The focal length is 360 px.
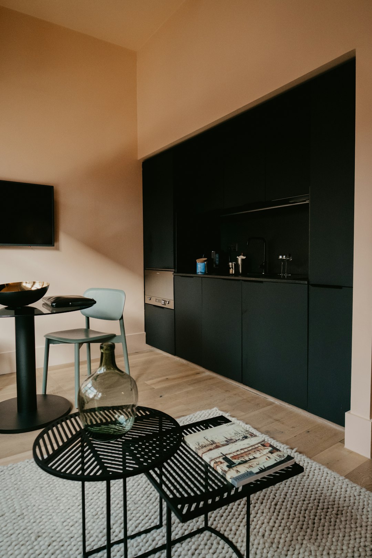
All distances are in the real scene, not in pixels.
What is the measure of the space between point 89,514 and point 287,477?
893mm

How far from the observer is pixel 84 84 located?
12.1 feet

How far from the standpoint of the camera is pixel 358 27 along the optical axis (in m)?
1.90

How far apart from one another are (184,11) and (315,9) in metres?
1.61

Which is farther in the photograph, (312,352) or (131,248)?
(131,248)

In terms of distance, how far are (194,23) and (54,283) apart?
271cm

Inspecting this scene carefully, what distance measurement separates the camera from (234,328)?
2898 millimetres

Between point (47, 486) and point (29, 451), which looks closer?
point (47, 486)

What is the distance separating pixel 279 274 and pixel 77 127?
2.52m

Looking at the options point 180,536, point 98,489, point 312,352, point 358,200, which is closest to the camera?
point 180,536

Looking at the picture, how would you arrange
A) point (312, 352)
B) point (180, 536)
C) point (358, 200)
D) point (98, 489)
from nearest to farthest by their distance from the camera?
point (180, 536)
point (98, 489)
point (358, 200)
point (312, 352)

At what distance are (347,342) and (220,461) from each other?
1326 mm

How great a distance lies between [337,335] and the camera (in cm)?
212

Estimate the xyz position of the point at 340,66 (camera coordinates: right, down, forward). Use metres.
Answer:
(0.91, -1.25, 2.09)

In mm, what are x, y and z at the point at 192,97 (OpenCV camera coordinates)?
(57, -1638, 3205)

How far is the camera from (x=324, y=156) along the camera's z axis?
217cm

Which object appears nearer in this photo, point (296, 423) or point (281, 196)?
point (296, 423)

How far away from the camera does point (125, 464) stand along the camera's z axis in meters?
1.00

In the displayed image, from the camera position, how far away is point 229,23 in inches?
109

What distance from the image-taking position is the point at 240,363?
285 centimetres

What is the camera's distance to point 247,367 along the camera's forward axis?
9.14 feet

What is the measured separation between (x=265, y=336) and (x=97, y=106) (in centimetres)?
295

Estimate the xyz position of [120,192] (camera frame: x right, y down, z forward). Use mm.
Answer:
(-730, -964, 3957)
